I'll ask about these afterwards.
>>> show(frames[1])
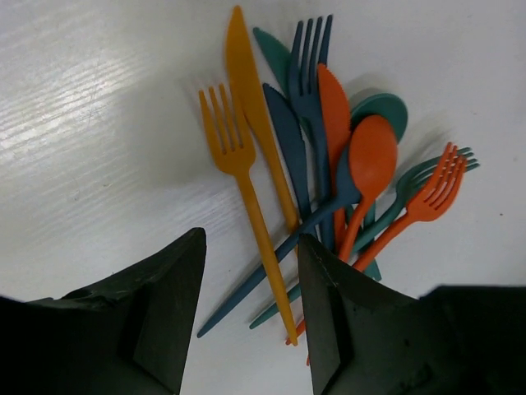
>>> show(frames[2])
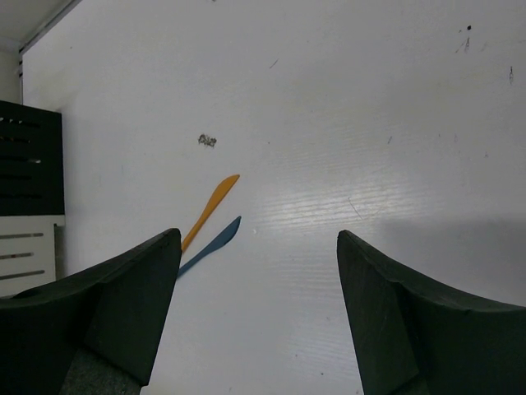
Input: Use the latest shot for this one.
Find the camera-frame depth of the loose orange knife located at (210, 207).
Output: The distance from the camera to the loose orange knife located at (210, 207) is 14.4 inches.
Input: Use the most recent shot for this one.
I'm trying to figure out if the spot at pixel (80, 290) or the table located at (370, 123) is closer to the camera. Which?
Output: Looking at the spot at pixel (80, 290) and the table located at (370, 123), what sits nearer the lens is the spot at pixel (80, 290).
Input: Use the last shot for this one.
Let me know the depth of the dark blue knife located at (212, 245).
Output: The dark blue knife located at (212, 245) sits 14.3 inches from the camera.
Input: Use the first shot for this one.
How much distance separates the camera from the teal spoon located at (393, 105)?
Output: From the lens, the teal spoon located at (393, 105) is about 7.0 inches away.
